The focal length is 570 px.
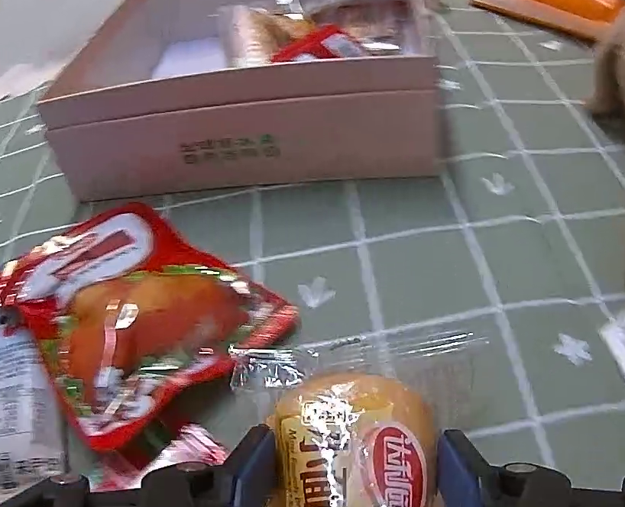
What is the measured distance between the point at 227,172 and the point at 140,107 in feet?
0.179

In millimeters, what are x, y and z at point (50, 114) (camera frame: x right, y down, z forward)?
(-132, -72, 261)

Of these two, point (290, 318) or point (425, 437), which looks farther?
point (290, 318)

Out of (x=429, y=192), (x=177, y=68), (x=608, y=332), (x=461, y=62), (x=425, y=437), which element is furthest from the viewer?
(x=177, y=68)

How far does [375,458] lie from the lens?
119 millimetres

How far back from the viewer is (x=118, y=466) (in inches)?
7.39

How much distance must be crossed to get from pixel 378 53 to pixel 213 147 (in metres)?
0.128

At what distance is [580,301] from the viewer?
212mm

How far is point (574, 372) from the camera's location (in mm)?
190

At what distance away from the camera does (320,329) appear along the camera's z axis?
0.726 feet

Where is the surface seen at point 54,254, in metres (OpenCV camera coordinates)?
(-0.122, -0.002, 0.251)

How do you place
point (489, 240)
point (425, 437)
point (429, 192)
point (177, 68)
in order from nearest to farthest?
1. point (425, 437)
2. point (489, 240)
3. point (429, 192)
4. point (177, 68)

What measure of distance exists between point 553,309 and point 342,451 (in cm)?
12.9

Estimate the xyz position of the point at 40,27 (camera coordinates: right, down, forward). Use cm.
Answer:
(-24.1, -20.3, 43.7)

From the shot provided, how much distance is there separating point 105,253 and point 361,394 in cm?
15.8

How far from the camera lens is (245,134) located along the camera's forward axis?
0.868 feet

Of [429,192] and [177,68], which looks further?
[177,68]

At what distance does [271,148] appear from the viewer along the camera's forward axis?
0.883 ft

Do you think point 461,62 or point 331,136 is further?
point 461,62

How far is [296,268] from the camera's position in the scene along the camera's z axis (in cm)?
24.5

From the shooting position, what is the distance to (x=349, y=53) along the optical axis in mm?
324

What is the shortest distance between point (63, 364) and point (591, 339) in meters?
0.205

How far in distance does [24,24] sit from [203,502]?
491 millimetres
